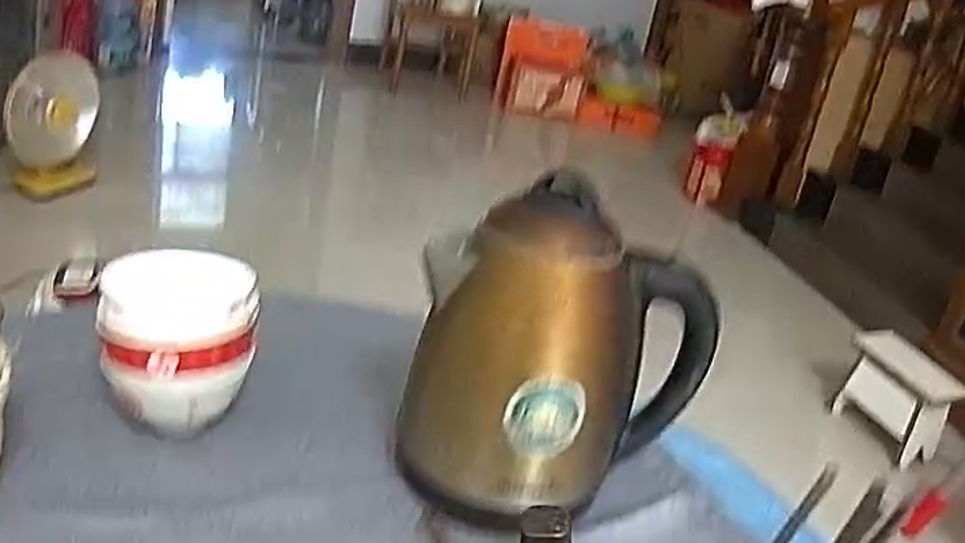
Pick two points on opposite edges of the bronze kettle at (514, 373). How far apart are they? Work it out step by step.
Physical size ≈ 22.0 cm
Edge pixels: (414, 491), (625, 244)
Apparent size = √((625 − 414)² + (491 − 244)²) = 325 px
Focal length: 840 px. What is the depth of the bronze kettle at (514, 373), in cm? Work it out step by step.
Depth = focal length × physical size / apparent size = 840 × 22.0 / 325 = 56.9 cm
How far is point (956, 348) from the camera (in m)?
2.19
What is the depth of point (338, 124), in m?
3.39
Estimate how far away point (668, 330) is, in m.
2.33
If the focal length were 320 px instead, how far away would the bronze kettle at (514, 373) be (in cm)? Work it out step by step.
Depth = focal length × physical size / apparent size = 320 × 22.0 / 325 = 21.7 cm
